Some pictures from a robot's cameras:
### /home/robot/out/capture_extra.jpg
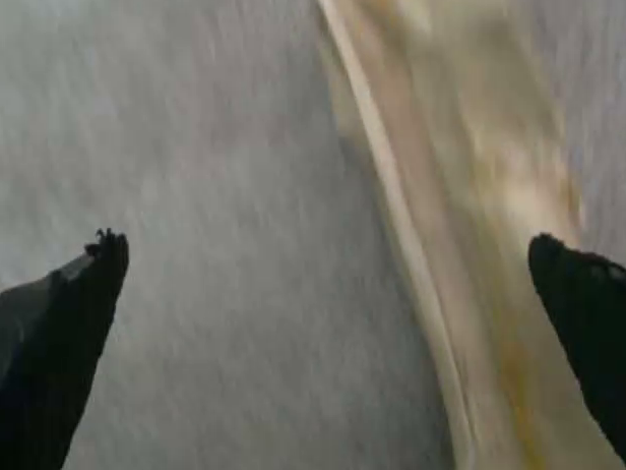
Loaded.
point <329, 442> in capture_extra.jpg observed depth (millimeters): 195
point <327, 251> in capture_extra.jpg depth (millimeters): 203
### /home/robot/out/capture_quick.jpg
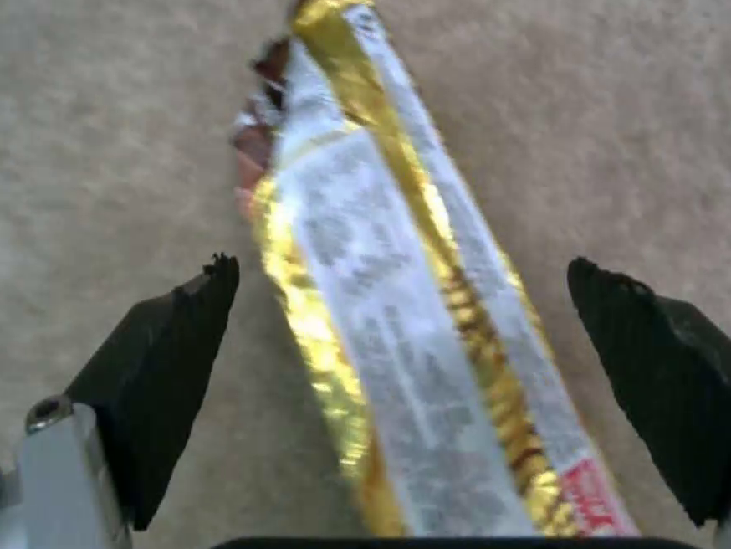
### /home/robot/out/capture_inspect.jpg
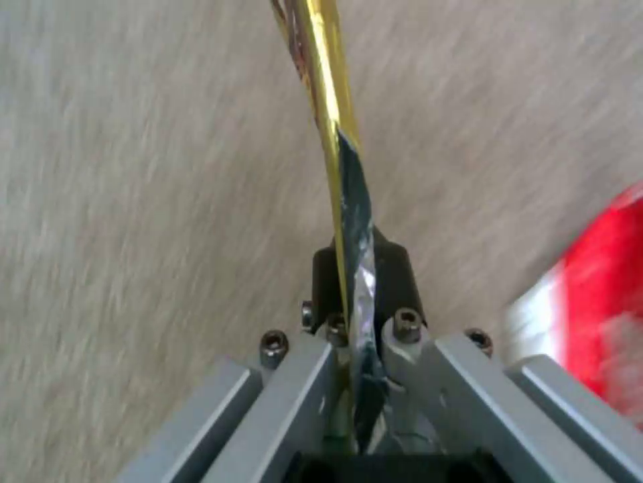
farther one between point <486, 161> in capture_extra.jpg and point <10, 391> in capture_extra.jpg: point <486, 161> in capture_extra.jpg
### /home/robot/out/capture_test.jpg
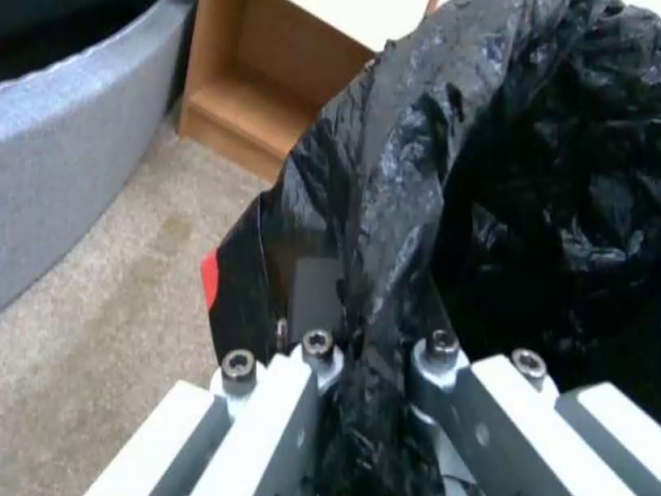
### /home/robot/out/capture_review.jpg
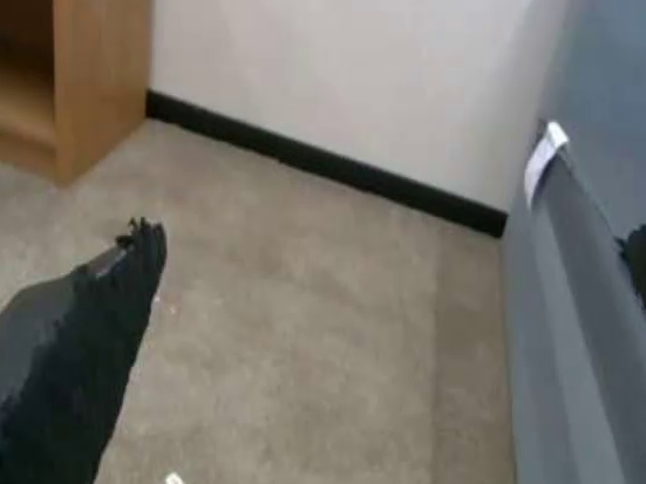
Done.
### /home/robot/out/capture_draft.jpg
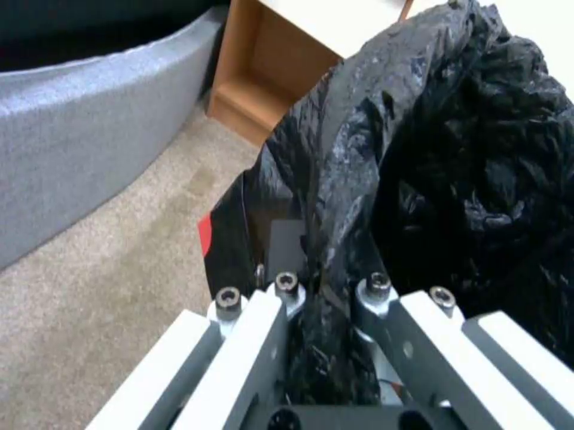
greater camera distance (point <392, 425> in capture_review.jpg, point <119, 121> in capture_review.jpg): point <119, 121> in capture_review.jpg
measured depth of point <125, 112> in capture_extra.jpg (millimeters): 218
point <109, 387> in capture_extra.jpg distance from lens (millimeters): 205
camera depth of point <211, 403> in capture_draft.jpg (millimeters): 62
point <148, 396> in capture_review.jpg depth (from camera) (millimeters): 729
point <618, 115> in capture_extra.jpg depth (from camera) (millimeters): 198
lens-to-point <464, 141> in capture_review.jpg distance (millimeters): 1172
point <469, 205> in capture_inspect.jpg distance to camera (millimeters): 182
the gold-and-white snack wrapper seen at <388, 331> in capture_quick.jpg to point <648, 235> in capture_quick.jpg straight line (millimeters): 98
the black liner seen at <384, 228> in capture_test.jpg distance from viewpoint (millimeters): 107
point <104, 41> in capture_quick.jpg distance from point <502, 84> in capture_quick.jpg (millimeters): 148
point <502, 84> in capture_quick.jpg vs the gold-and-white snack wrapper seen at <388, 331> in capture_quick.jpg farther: point <502, 84> in capture_quick.jpg
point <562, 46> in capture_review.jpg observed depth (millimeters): 1001
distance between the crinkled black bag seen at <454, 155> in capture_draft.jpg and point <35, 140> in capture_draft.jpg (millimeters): 418
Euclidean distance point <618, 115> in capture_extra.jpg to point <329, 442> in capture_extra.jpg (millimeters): 148
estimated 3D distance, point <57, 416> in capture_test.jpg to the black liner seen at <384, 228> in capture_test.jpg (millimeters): 432
